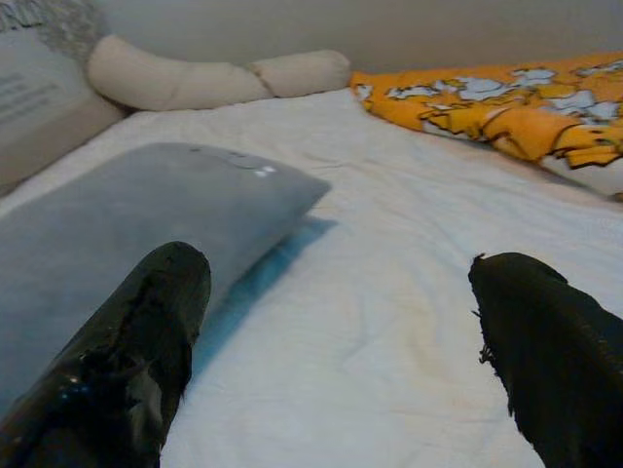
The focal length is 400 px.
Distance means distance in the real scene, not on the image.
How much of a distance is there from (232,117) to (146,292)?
1.000 metres

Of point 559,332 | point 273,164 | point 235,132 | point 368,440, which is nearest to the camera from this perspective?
point 559,332

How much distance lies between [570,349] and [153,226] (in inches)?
12.45

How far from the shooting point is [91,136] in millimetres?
1009

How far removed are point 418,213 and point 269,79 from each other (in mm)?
777

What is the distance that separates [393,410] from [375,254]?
0.194 metres

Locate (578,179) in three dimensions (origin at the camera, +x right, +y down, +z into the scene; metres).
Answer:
(0.353, -0.067, 0.526)

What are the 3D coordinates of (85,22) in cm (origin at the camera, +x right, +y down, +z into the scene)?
(-65.2, -59.5, 113.5)

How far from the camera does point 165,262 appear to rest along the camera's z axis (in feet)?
0.280

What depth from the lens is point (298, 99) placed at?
1.089 metres

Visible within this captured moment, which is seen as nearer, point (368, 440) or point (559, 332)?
point (559, 332)

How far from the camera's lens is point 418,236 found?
1.598 ft

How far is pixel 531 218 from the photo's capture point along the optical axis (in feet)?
1.610

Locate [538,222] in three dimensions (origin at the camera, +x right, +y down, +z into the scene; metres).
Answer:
(0.276, -0.010, 0.483)

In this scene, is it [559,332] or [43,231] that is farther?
[43,231]

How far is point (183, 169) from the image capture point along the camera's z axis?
0.385 metres

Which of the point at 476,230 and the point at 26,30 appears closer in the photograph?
the point at 476,230

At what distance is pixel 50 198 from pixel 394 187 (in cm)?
43.9

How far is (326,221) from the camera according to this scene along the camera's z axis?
1.764 ft

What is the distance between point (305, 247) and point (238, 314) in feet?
0.419

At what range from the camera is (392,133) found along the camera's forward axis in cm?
79.9

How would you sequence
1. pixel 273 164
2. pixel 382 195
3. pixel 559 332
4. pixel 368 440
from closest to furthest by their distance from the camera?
1. pixel 559 332
2. pixel 368 440
3. pixel 273 164
4. pixel 382 195

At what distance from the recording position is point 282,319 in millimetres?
395
